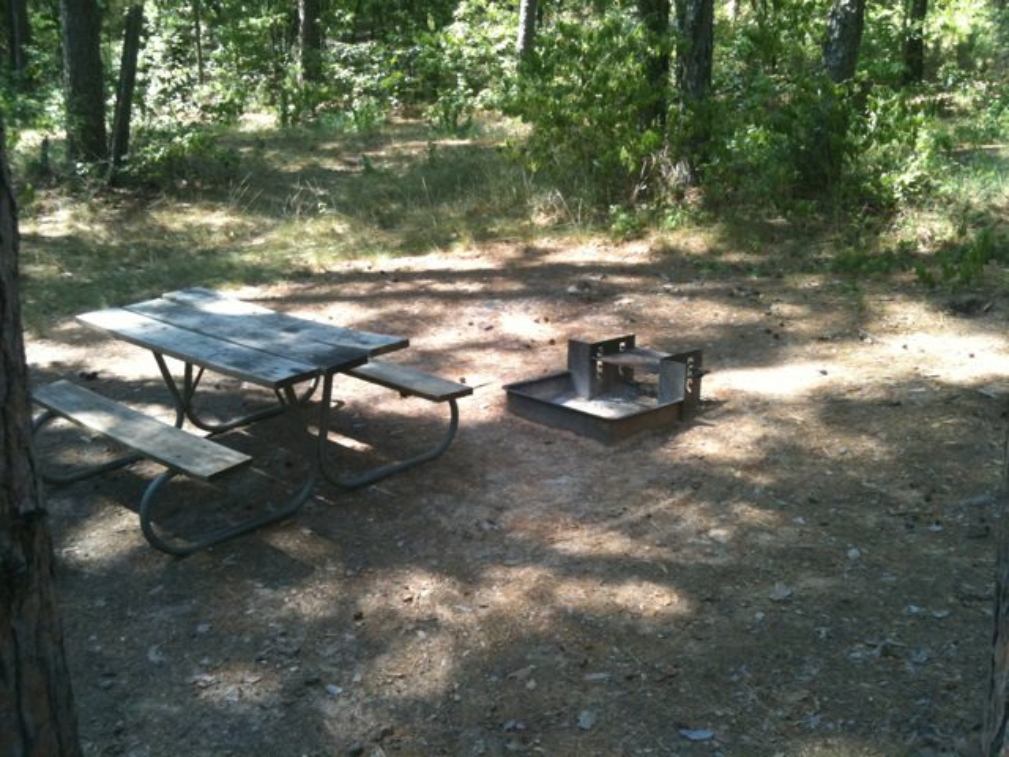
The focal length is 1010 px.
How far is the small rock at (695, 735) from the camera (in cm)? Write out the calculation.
Edges: (680, 734), (714, 735)
Actual size: about 10.3 cm
Size in pixels = sqrt((714 - 680)^2 + (735 - 734)^2) = 34 px
Distance from the camera = focal length * actual size / size in pixels = 1010 * 10.3 / 34 = 306.0 cm
